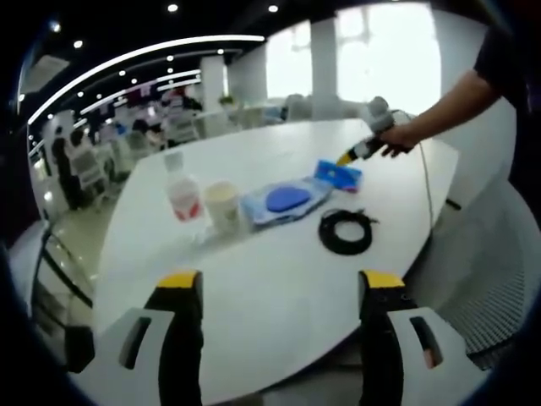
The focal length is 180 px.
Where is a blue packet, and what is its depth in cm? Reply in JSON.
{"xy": [338, 173], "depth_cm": 48.1}
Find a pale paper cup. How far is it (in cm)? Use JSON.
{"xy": [222, 205], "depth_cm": 29.8}
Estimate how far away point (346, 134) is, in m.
1.039
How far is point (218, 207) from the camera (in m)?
0.301
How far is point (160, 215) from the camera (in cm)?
39.0
